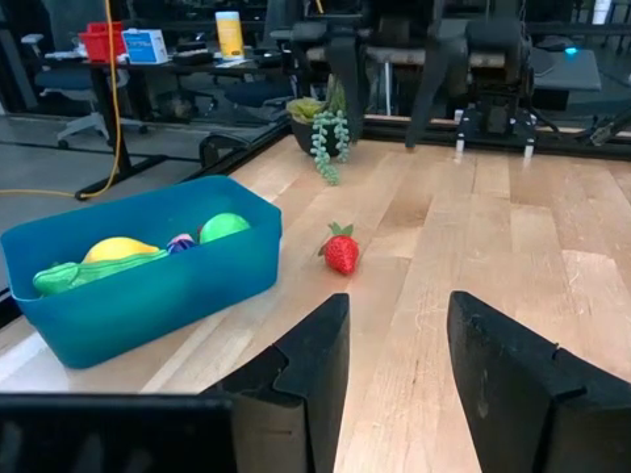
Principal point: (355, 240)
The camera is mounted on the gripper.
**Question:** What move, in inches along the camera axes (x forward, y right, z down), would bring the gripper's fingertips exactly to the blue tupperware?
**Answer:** (6.5, -7.1, 1.3)

